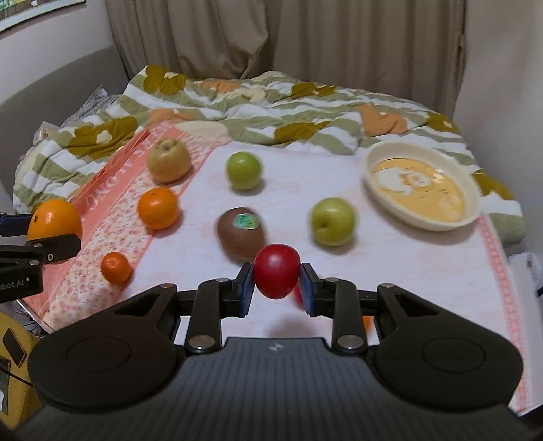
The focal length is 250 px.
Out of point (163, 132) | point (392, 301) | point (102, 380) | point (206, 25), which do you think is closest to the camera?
point (102, 380)

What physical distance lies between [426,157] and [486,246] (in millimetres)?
193

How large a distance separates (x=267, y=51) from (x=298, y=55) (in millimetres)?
179

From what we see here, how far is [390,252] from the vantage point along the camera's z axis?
274 millimetres

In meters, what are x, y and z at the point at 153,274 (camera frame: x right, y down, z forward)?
(-0.139, 0.075, 0.262)

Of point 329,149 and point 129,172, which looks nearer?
point 129,172

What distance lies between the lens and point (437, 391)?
0.110ft

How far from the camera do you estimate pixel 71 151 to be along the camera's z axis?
0.750m

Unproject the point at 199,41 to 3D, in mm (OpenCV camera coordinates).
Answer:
(-435, -968, 1186)

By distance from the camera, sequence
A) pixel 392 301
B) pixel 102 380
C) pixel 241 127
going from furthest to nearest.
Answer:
pixel 241 127
pixel 392 301
pixel 102 380

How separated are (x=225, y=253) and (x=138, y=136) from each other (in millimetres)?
352

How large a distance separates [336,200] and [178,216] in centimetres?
20.7

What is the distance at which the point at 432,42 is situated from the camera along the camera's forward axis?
0.977 m

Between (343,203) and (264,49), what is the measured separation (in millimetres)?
1341

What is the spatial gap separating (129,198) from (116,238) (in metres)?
0.083

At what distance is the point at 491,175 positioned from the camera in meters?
0.791

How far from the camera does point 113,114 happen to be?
3.108 ft

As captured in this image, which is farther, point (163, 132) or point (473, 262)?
point (163, 132)

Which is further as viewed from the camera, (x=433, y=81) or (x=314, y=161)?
(x=433, y=81)

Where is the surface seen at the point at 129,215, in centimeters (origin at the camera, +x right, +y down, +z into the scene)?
(-21.5, 1.0, 33.0)

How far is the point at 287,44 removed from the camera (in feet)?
3.993

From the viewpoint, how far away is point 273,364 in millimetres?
50

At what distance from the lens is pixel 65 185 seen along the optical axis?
705mm
